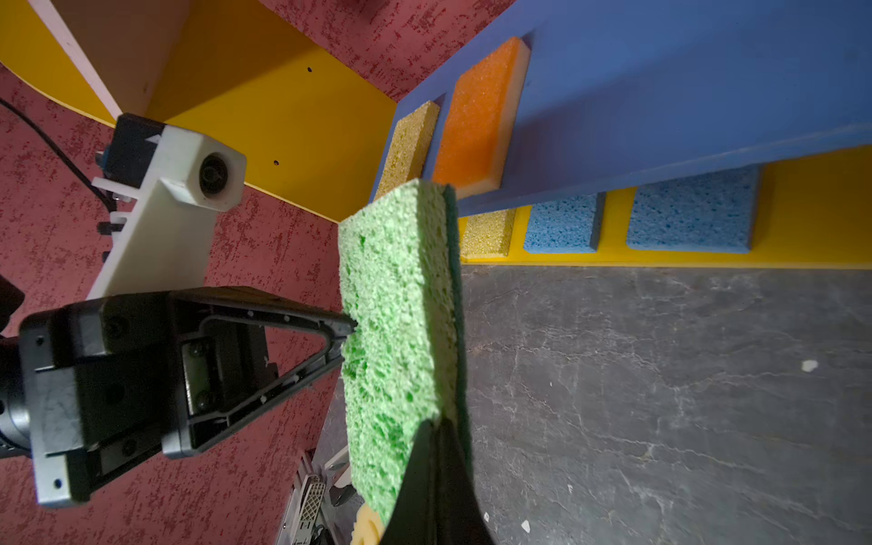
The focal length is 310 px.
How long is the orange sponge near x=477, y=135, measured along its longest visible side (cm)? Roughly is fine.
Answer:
Maybe 12 cm.
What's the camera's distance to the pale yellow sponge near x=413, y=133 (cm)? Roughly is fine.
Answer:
Estimated at 35 cm.
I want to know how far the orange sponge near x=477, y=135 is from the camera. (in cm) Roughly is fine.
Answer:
I'd estimate 24 cm.
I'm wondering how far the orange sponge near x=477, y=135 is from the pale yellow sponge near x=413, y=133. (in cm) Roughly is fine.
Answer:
About 14 cm apart.
